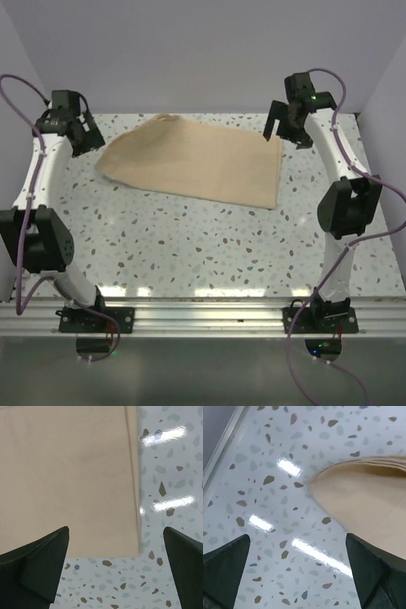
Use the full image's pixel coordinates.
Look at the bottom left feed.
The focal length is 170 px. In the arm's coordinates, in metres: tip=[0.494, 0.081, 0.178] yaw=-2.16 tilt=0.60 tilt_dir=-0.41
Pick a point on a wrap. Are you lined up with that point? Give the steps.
Wrap: at (63, 478)
Spot straight below the gripper: (127, 495)
Error right in the image: about -0.120 m
Error up in the image: about 0.030 m
Image right, in the arm's axes = (cos(yaw), sin(yaw)) = (cos(-2.16), sin(-2.16)) = (-0.556, -0.831)
Image up, in the arm's axes = (-sin(yaw), cos(yaw)) = (0.831, -0.556)
Move = error right * image right + error up * image up = -0.120 * (-0.556, -0.831) + 0.030 * (0.831, -0.556) = (0.092, 0.083) m
Goal = tip + move = (0.494, 0.081) + (0.092, 0.083) = (0.586, 0.164) m
Distance to move = sqrt(0.092^2 + 0.083^2) = 0.124 m
Lined up (within 0.02 m)? 0.124 >= 0.02, so no
